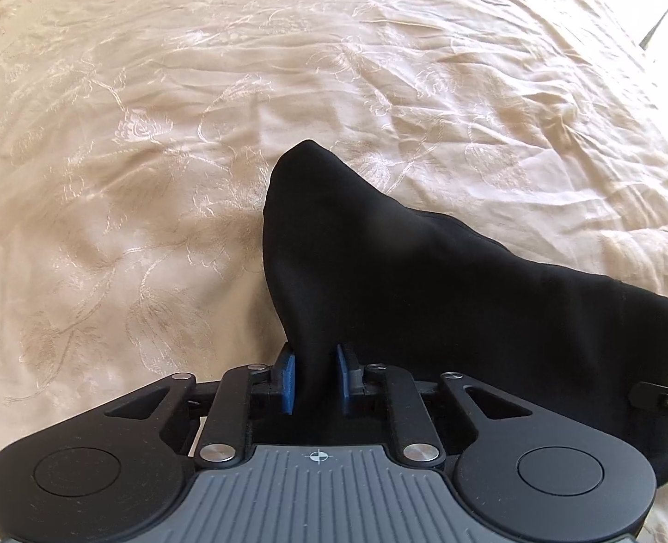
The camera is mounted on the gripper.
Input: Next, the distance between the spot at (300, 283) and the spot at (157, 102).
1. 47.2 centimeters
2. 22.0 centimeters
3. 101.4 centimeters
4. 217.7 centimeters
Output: 2
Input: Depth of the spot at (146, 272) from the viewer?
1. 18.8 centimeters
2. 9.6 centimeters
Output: 1
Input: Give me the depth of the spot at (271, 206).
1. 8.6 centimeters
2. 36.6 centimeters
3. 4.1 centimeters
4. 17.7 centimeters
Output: 4
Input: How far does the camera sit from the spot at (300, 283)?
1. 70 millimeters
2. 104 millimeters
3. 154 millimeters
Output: 3
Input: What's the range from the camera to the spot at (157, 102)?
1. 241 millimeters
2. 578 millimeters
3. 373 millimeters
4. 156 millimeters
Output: 1
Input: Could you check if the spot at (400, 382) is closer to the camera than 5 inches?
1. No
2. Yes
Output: 2
